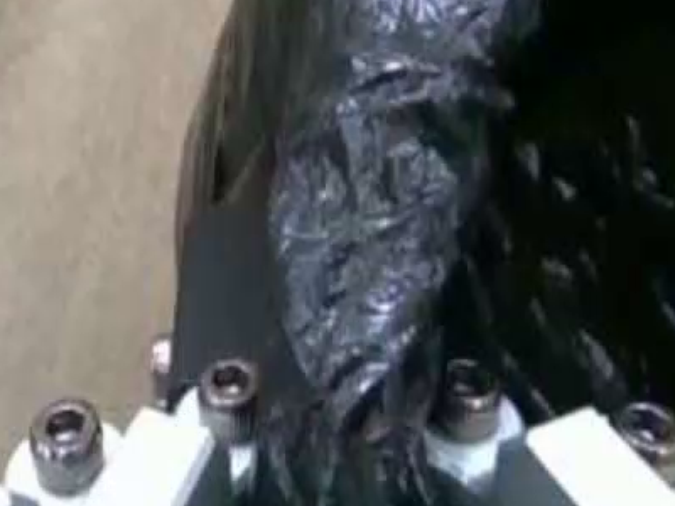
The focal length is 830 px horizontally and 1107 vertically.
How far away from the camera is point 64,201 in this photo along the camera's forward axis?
1.746 ft

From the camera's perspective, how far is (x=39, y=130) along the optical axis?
0.551 metres

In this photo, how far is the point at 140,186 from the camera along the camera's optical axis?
0.535 m

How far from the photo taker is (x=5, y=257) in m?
0.518

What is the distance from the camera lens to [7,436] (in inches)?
18.92

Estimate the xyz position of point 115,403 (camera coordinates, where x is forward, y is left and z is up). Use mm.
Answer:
(487, 133, -68)

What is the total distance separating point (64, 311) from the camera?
0.506 m

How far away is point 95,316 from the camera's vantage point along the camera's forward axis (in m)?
0.504

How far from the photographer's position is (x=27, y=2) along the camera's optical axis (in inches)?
23.11

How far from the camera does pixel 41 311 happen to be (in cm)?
50.6
